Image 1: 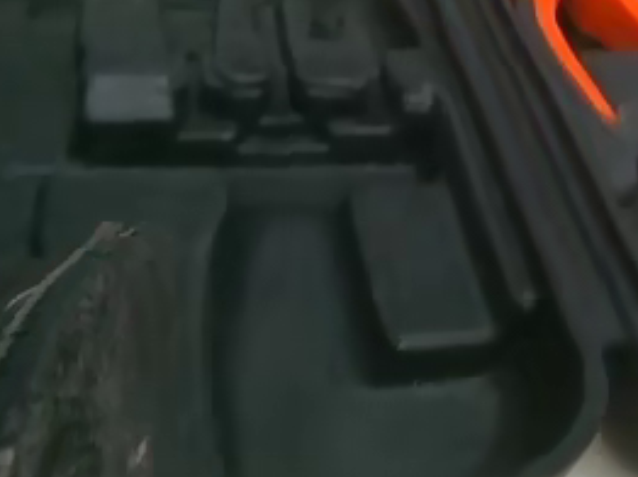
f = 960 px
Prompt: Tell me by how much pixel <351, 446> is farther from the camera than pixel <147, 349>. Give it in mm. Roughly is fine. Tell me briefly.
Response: Around 85 mm deeper.

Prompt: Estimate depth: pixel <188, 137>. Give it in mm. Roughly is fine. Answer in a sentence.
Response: I'd estimate 228 mm.

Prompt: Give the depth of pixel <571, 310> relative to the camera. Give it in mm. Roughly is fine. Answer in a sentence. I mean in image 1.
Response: Pixel <571, 310> sits about 183 mm away.

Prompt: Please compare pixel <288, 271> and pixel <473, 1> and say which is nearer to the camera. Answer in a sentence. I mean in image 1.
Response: Pixel <288, 271> is closer.

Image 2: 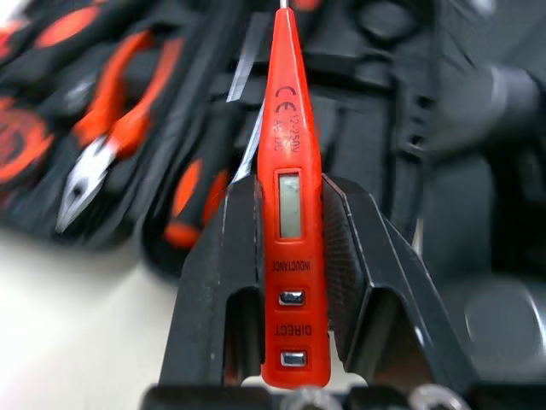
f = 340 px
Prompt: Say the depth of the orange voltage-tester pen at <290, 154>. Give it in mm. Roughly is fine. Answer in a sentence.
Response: It's roughly 90 mm from the lens.

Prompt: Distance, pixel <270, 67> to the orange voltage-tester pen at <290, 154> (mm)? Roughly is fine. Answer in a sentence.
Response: It's about 32 mm.

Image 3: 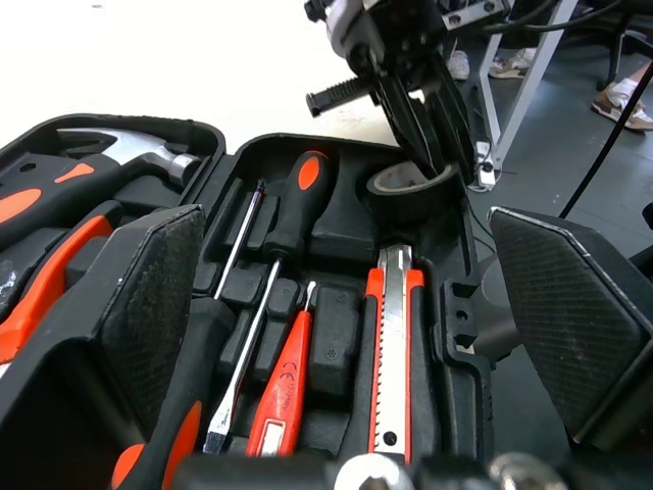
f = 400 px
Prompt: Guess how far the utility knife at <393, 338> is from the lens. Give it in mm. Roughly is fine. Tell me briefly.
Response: 175 mm, roughly.

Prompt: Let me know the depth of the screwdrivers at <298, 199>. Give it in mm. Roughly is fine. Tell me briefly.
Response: Somewhere near 232 mm.

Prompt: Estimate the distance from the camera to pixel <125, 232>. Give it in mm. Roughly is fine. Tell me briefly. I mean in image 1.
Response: Estimated at 91 mm.

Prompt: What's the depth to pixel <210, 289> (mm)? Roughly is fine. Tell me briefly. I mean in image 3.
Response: Roughly 192 mm from the viewpoint.

